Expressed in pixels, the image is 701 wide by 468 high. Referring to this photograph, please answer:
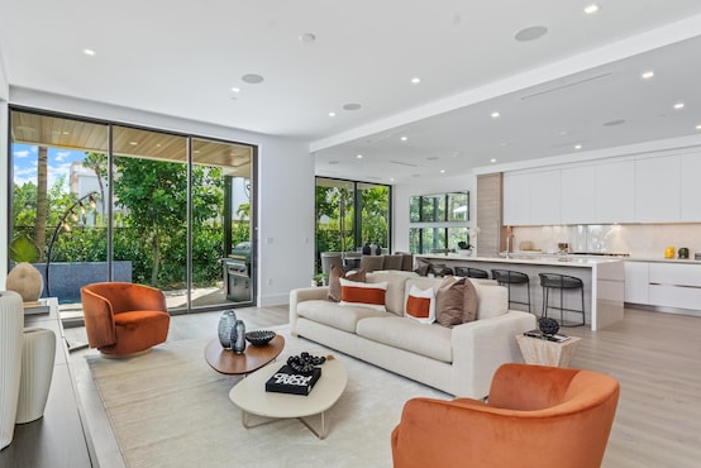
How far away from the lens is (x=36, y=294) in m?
3.28

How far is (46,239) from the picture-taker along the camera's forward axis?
4937 millimetres

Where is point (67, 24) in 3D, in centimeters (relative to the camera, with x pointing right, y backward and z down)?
(-243, -330, -179)

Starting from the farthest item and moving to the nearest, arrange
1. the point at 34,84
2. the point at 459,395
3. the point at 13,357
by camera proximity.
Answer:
1. the point at 34,84
2. the point at 459,395
3. the point at 13,357

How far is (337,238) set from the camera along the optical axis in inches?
439

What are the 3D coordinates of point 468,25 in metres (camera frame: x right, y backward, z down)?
(0.99, -3.45, -1.76)

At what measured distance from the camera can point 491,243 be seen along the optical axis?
9901mm

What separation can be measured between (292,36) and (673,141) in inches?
277

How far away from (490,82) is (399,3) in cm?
205

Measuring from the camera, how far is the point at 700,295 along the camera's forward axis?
6.73 metres

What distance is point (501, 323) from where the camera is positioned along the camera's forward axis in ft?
10.6

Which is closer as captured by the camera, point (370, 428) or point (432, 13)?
point (370, 428)

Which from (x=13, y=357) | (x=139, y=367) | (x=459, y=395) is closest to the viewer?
(x=13, y=357)

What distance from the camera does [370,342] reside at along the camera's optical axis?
3767 millimetres

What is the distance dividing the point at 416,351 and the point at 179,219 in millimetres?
4444

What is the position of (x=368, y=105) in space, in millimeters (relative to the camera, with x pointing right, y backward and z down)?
(243, -5492, -1759)

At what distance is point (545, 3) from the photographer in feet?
10.3

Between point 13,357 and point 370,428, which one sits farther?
point 370,428

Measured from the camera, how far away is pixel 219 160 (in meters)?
6.76

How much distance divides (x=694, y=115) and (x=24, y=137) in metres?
9.04

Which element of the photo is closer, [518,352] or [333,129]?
[518,352]

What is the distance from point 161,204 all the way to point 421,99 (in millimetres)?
4119

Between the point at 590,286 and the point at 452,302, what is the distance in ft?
11.4
